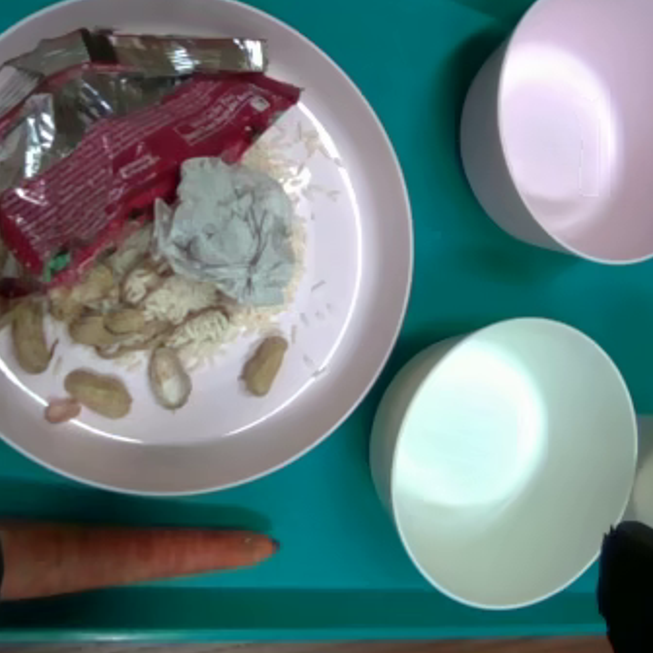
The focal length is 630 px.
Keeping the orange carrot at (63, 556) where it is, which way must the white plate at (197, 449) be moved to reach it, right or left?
Left

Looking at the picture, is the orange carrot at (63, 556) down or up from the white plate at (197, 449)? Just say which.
Down

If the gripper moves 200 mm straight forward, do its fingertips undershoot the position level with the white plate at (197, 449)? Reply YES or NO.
NO

